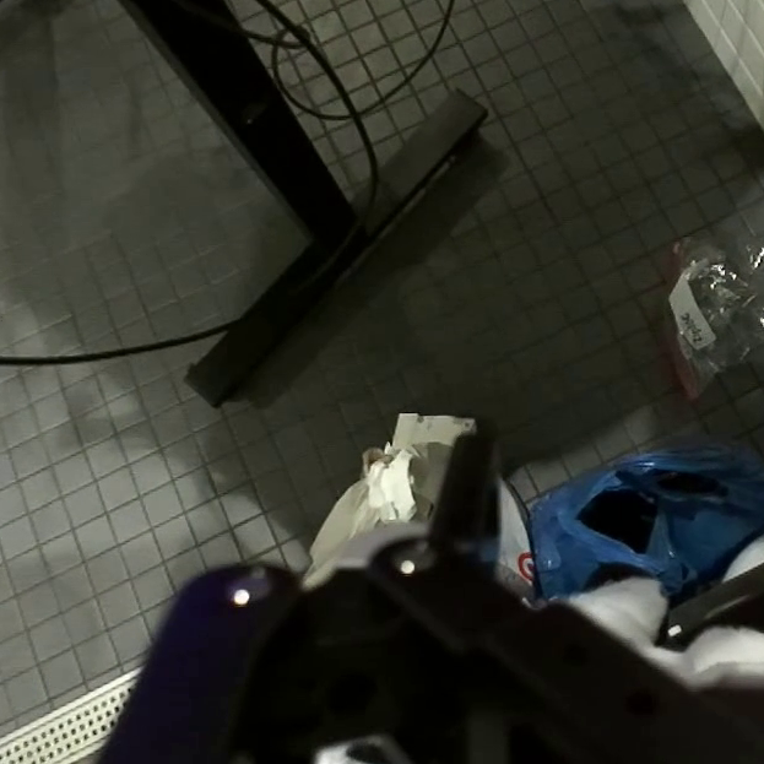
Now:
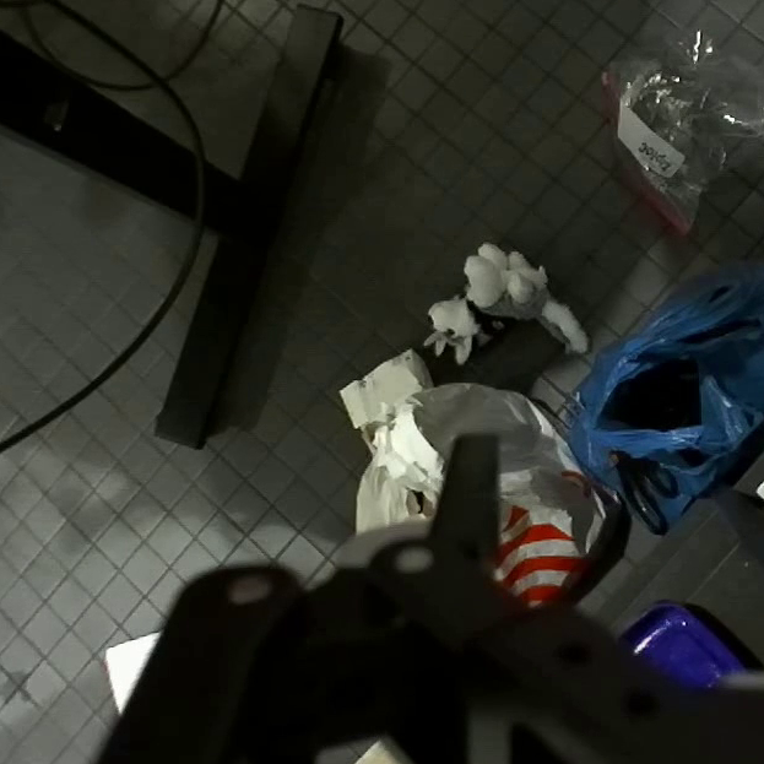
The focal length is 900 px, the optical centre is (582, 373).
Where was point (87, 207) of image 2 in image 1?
[211, 171]
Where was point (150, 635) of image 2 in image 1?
[93, 548]
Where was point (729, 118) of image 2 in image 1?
[763, 322]
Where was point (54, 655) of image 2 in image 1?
[3, 531]
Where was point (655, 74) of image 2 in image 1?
[718, 263]
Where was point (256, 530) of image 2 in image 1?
[228, 495]
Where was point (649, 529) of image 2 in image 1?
hidden
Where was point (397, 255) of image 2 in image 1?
[448, 317]
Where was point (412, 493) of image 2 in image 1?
[386, 518]
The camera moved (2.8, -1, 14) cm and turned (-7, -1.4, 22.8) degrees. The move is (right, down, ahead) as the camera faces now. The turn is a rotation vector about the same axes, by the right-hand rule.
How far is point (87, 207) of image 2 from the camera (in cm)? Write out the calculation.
In image 1: (211, 171)
Lens distortion: small
Corrected for the turn = (211, 171) rotated by (7, 1.4, -22.8) degrees = (156, 218)
Shift in x = 156 − 87 = 69 px
Pixels from centre = 156 − 582 = -426 px
Depth = (focal length × move right − pixels from centre × move ahead) / shift = (900 × 2.8 − (-426) × 14) / 69 = (2520 − (-5964)) / 69 = 8484 / 69 = 123.0 cm
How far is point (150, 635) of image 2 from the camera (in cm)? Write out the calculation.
In image 1: (93, 548)
Lens distortion: small
Corrected for the turn = (93, 548) rotated by (7, 1.4, -22.8) degrees = (214, 601)
Shift in x = 214 − 150 = 64 px
Pixels from centre = 214 − 582 = -368 px
Depth = (focal length × move right − pixels from centre × move ahead) / shift = (900 × 2.8 − (-368) × 14) / 64 = (2520 − (-5152)) / 64 = 7672 / 64 = 119.9 cm
